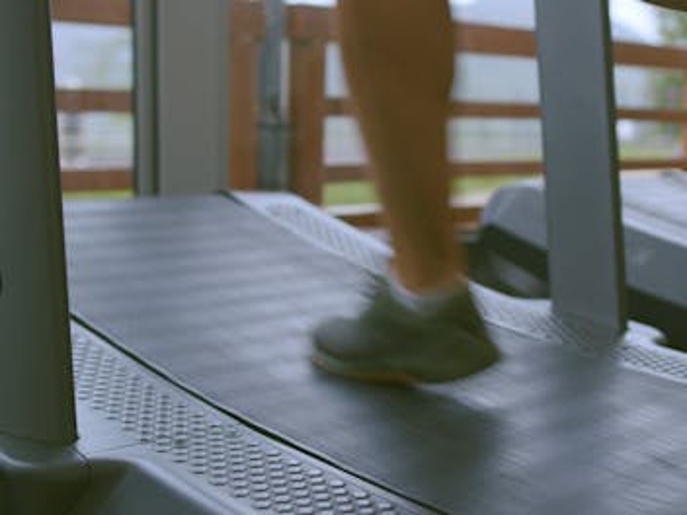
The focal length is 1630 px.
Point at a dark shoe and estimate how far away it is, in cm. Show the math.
Pixel: (404, 342)
Endpoints: (315, 344), (490, 340)
Apparent size = sqrt((490 - 315)**2 + (344 - 340)**2) = 175 px
Actual size ~ 25.4 cm
Depth = focal length * actual size / apparent size = 1630 * 25.4 / 175 = 236.6 cm
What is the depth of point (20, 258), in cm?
201.5
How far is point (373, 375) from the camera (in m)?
2.410
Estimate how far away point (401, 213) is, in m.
2.338
